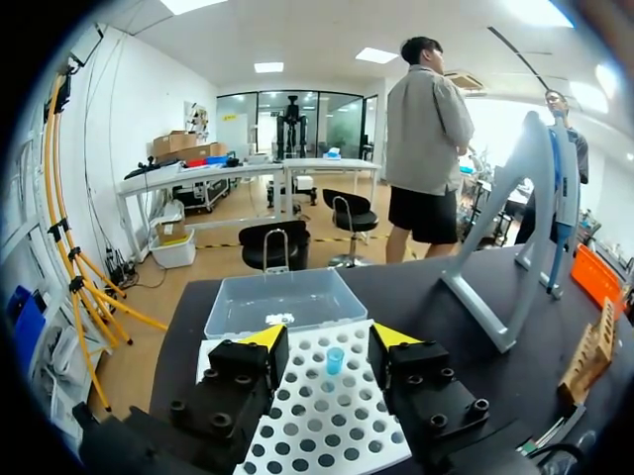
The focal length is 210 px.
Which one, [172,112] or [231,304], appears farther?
[172,112]

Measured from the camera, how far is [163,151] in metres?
1.836

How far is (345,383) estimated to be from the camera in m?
0.107

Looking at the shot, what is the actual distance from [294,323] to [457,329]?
197 mm

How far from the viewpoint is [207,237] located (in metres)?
1.948

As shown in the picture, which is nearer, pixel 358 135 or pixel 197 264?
pixel 197 264

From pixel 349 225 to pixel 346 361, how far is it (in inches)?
46.54

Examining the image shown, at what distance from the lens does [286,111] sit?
237.0cm

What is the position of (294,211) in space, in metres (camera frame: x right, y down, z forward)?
(-0.418, -0.469, 2.666)

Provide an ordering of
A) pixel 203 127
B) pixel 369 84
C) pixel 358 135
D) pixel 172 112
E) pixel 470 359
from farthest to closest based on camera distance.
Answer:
pixel 358 135
pixel 369 84
pixel 203 127
pixel 172 112
pixel 470 359

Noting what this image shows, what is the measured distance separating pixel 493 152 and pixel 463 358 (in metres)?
3.804

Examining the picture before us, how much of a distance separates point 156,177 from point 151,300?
949 millimetres

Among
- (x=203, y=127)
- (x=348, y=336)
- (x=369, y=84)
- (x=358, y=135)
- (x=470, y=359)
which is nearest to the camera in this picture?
(x=348, y=336)

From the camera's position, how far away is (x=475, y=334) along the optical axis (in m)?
0.200

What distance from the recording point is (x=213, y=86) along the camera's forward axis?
3447 millimetres

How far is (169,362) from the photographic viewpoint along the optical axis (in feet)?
0.487

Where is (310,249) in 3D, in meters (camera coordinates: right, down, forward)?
(-0.149, 0.020, 1.884)

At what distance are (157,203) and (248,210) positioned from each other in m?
1.303

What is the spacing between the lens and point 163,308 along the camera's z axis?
1.062 meters

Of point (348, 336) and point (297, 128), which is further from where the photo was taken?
point (297, 128)

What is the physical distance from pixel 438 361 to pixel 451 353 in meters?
0.166

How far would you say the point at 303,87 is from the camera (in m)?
4.217

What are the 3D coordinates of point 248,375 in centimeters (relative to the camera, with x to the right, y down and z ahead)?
(-3.1, 5.0, 6.7)
